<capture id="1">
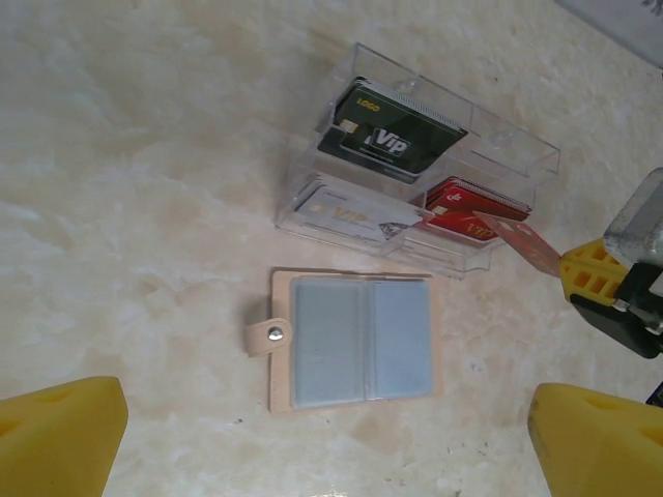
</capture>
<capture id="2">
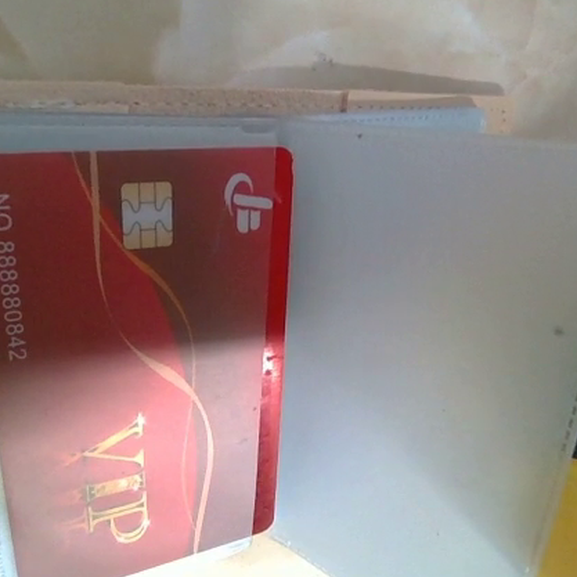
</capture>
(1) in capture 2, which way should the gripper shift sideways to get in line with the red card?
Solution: left
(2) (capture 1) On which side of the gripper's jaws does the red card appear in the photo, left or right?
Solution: right
